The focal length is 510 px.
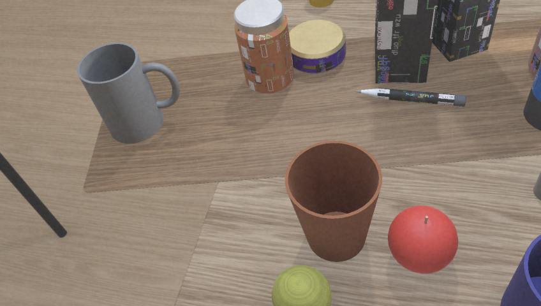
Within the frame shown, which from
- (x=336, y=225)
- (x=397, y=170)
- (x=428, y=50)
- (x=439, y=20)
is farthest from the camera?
(x=439, y=20)

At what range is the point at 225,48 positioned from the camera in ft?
6.762

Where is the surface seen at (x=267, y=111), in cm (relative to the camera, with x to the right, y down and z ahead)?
(-0.4, -5.6, 68.3)

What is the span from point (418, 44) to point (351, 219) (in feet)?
0.947

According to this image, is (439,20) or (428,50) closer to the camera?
(428,50)

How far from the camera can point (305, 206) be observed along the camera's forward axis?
53.2 cm

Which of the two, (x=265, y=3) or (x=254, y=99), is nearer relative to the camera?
(x=265, y=3)

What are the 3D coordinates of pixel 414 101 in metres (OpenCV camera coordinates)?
(0.185, -0.066, 0.653)

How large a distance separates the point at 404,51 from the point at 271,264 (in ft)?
1.037

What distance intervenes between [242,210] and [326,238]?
0.137 meters

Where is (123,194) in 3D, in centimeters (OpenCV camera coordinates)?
(-47.6, 13.3, 164.7)

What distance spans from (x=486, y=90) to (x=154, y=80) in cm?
46.1

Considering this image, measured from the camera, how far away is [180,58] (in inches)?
30.66

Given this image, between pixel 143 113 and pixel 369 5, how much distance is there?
15.68 inches

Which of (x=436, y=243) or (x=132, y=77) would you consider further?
(x=132, y=77)

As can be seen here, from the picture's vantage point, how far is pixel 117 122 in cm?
64.6

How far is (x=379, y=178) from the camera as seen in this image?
18.15 inches

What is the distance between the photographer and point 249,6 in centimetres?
64.2

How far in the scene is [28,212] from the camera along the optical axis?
164.9 cm

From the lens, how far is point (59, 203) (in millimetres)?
1657

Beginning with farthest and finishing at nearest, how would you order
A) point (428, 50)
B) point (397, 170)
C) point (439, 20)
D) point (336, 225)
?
point (439, 20), point (428, 50), point (397, 170), point (336, 225)

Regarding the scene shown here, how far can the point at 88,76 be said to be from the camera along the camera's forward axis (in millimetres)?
642

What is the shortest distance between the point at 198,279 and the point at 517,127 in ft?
1.357
